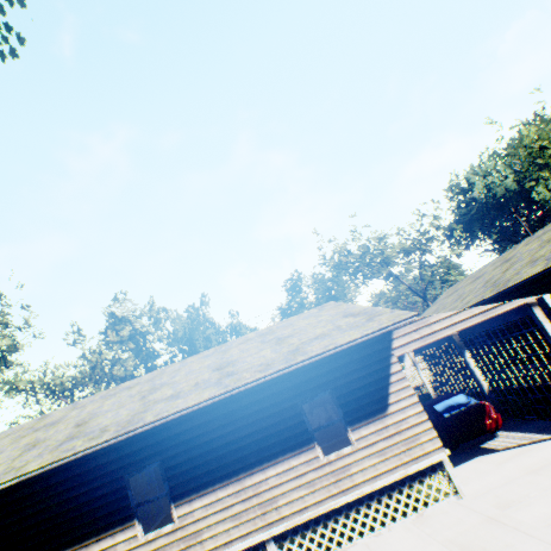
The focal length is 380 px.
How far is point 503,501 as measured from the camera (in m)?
9.30

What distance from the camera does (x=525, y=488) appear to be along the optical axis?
955cm

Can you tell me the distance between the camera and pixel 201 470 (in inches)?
395

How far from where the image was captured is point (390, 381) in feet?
36.6

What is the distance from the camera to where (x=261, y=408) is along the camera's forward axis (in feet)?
34.9

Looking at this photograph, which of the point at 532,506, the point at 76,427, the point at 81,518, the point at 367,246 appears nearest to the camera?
the point at 532,506

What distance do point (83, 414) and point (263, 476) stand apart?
655 cm

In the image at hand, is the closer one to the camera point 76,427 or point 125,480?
point 125,480

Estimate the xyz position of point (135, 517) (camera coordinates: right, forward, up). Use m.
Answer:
(-3.63, 9.54, -6.19)

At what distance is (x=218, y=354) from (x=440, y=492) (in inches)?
316

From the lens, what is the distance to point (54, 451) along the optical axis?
939 centimetres

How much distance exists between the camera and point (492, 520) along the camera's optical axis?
865 centimetres

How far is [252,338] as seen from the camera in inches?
596

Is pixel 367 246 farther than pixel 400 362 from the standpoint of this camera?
No

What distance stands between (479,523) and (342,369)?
4.31 meters

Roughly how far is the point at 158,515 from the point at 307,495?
10818mm

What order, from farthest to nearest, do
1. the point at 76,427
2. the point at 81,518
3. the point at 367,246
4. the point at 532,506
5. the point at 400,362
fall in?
the point at 400,362, the point at 367,246, the point at 76,427, the point at 81,518, the point at 532,506

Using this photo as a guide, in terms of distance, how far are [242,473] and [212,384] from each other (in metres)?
2.36

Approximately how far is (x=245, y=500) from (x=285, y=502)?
1.00m

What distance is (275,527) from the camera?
9700 mm

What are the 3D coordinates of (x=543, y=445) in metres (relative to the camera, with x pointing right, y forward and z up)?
(7.49, 11.78, -4.83)

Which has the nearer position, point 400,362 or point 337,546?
point 337,546

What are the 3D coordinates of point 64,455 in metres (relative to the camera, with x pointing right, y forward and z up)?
(-5.11, 8.81, -4.36)
